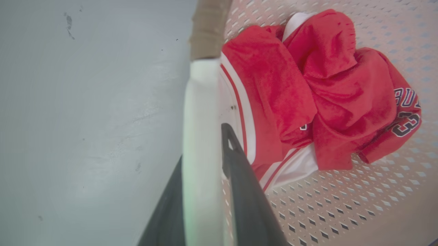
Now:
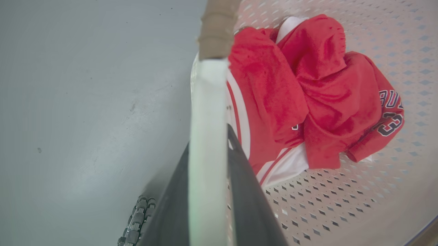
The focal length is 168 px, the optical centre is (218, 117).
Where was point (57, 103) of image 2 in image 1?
[48, 163]
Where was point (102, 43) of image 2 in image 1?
[87, 87]
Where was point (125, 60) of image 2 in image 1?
[119, 105]
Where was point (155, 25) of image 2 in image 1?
[152, 54]
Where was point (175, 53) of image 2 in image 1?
[182, 90]
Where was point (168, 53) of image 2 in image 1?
[172, 91]
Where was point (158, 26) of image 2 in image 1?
[156, 55]
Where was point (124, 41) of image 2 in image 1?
[113, 81]
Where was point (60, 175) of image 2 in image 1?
[68, 237]
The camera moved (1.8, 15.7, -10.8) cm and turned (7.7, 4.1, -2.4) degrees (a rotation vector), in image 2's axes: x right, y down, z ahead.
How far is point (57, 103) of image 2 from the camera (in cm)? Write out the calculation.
In image 1: (48, 163)
Lens distortion: too large to triangulate
Depth by eye ≈ 39.8 cm
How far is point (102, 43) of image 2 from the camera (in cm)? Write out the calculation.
In image 1: (87, 87)
Lens distortion: small
Corrected for the turn = (87, 87) rotated by (-7.7, -4.1, 2.4) degrees = (70, 103)
Shift in y = 103 − 43 = 60 px
Pixels from centre = 103 − 117 = -14 px
Depth = (focal length × move down − pixels from centre × move ahead) / shift = (168 × 15.7 − (-14) × (-10.8)) / 60 = (2637.6 − 151.2) / 60 = 2486.4 / 60 = 41.4 cm
